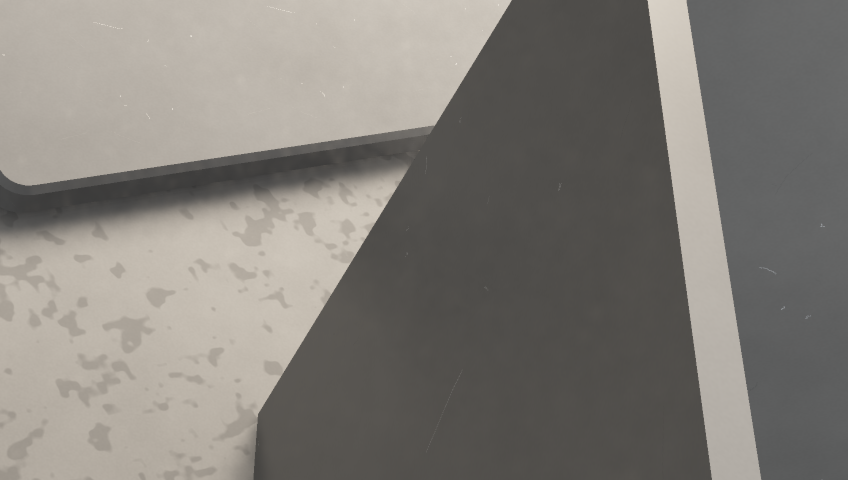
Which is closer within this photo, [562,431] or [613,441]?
[613,441]

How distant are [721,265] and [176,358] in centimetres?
25.9

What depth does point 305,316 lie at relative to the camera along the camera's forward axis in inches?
21.82

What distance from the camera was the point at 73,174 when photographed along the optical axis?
536 millimetres

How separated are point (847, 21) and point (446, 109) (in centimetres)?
9.5

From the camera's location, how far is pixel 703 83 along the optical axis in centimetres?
41.7

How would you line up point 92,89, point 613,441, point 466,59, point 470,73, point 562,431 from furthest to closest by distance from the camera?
point 466,59 > point 92,89 > point 470,73 > point 562,431 > point 613,441

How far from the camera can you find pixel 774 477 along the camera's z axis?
53.2 cm

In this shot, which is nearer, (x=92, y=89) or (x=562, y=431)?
(x=562, y=431)

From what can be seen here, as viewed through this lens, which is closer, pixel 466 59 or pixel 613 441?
pixel 613 441

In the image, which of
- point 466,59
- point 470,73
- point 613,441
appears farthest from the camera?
point 466,59

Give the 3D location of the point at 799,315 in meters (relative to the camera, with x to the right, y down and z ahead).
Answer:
(0.098, 0.020, 0.478)

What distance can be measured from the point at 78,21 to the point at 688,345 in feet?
1.12

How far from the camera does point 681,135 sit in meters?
0.31

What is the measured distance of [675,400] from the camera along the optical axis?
0.28 m

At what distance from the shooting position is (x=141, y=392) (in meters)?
0.51

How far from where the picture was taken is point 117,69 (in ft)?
1.87

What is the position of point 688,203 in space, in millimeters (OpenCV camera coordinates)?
(44, -6, 302)

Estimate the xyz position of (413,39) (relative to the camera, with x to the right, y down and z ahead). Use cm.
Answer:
(-0.4, -7.0, 64.2)

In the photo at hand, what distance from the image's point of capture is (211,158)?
1.848 ft

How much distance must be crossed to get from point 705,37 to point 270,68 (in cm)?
22.5

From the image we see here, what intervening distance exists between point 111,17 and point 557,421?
0.31 meters

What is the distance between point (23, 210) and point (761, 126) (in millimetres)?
222
